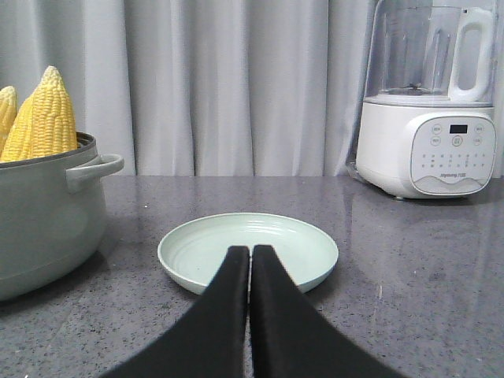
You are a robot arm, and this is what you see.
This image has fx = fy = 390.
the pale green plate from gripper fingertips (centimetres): 34.7
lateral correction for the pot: left
